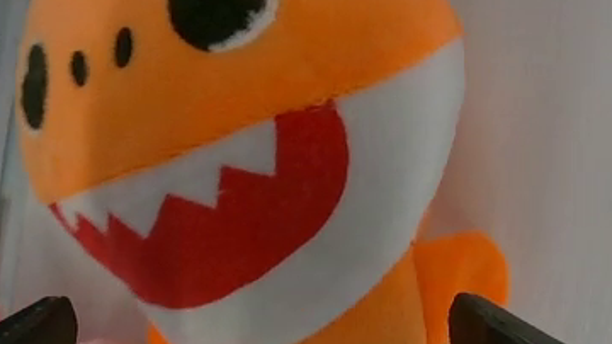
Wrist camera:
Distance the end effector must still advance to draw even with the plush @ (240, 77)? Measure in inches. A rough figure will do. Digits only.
1
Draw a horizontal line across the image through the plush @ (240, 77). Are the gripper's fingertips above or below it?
below
